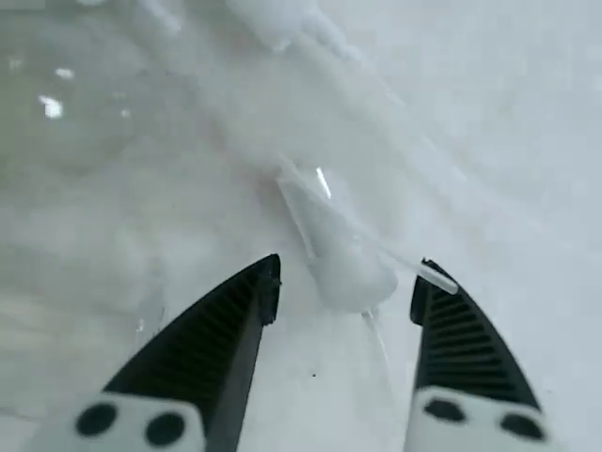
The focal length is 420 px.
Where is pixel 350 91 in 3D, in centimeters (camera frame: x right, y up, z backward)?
(1.1, 3.8, -11.9)

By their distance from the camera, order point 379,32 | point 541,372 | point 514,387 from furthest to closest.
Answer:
point 541,372, point 379,32, point 514,387

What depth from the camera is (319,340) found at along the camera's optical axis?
0.141m

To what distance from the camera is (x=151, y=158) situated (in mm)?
119

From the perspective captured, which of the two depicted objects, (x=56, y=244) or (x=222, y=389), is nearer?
(x=222, y=389)

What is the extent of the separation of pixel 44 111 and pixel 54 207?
0.027 meters

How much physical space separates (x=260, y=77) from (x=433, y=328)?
0.078m

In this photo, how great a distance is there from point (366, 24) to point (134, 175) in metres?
0.076

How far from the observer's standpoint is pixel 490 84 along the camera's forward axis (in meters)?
0.123

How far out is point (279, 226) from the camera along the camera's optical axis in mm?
128

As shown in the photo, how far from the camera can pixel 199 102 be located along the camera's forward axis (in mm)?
116

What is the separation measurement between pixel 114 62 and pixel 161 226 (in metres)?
0.046

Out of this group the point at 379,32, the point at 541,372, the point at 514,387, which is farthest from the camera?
the point at 541,372

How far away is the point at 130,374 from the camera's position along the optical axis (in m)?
0.085

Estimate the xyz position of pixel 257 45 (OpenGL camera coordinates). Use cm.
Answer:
(-1.4, 4.8, -11.2)

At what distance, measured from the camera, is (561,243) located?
0.138 m

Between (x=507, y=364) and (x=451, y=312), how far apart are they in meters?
0.020

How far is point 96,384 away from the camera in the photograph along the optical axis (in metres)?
0.140

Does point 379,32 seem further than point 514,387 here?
Yes

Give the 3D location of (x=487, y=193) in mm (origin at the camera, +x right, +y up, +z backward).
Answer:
(55, 10, -131)

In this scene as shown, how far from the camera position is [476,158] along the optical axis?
12.8 centimetres

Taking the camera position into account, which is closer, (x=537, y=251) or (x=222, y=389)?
(x=222, y=389)
